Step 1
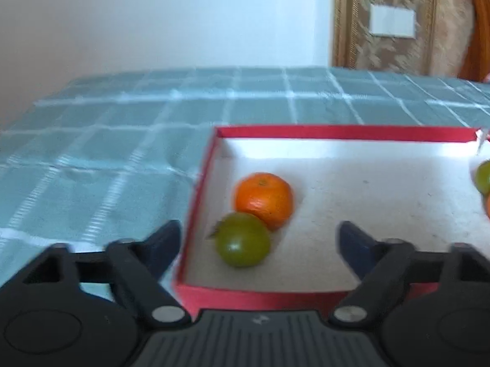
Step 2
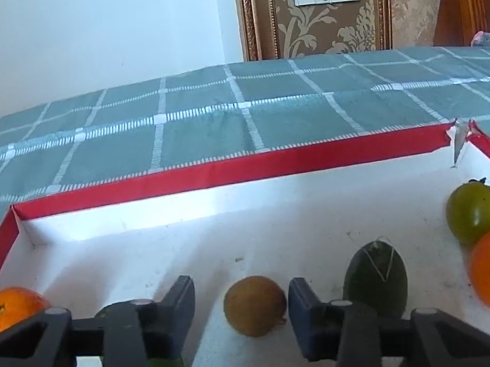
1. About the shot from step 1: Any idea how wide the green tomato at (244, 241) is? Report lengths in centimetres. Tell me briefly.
3.4 cm
